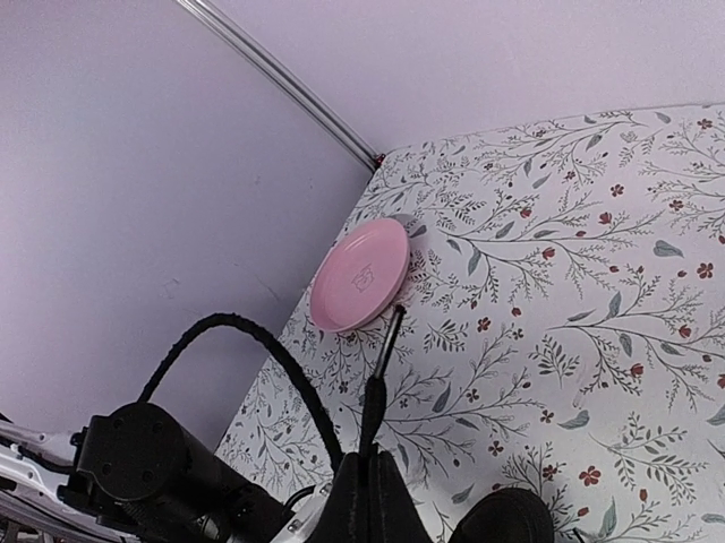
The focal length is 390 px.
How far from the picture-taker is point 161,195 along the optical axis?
606 millimetres

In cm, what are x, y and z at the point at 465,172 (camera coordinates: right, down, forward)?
(15.4, -14.9, 56.7)

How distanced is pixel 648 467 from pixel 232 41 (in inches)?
33.67

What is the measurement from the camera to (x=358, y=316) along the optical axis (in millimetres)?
550

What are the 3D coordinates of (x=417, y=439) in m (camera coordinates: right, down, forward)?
(0.055, 0.177, 0.373)

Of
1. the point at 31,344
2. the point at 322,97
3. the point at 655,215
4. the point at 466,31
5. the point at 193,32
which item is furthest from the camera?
the point at 322,97

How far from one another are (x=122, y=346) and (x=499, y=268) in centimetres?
62.2

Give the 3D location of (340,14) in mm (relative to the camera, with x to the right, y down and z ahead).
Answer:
(-36, -390, 502)

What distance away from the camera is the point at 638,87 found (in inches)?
14.02

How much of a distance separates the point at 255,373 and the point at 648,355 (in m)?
0.68

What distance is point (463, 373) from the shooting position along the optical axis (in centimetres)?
38.1

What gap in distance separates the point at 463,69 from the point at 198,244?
0.53 meters

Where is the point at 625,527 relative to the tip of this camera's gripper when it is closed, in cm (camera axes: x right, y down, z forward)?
(19.0, 13.6, 10.0)

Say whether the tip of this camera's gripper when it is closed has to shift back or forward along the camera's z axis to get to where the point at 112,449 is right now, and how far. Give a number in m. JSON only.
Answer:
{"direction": "forward", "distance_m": 0.064}

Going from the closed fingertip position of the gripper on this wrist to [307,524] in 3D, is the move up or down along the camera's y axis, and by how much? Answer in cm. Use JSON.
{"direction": "down", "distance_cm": 5.8}

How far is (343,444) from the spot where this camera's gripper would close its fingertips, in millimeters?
382

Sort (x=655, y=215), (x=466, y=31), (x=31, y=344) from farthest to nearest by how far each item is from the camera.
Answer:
(x=31, y=344), (x=466, y=31), (x=655, y=215)

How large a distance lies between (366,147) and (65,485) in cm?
79.0

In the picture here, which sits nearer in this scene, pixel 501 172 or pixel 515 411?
pixel 515 411

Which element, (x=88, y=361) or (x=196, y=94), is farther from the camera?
(x=196, y=94)

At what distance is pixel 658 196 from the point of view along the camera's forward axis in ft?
1.02

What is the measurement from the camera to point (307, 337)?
2.022 ft

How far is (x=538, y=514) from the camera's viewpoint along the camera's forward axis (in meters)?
0.22

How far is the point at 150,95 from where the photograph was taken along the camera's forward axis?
56.5 centimetres

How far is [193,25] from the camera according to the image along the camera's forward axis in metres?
0.58

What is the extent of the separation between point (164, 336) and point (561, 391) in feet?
2.08

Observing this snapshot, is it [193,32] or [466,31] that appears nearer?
[466,31]
